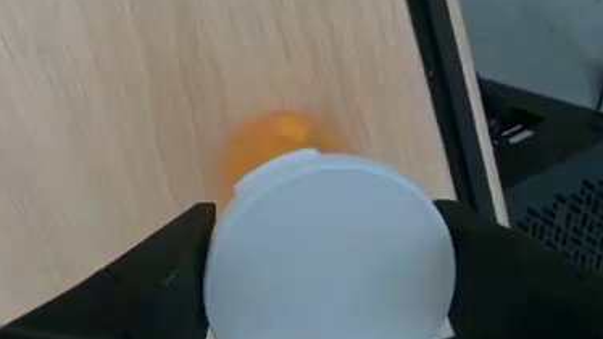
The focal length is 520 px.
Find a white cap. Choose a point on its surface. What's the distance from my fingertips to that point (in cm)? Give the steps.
Where the fingertips would meet: pixel (322, 221), depth ≈ 10.9 cm
White cap: pixel (331, 267), depth ≈ 8.9 cm
Ahead = object depth − fingertip depth = 8.9 − 10.9 = -2.0 cm
Right of the fingertips ≈ 0.0 cm
Down from the fingertips ≈ 0.4 cm
Total distance = √(ahead² + right² + down²) = √((-2.0)² + 0.0² + 0.4²) = 2.0 cm
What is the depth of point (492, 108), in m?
0.710
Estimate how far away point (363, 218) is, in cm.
8.8
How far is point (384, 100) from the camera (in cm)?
15.1
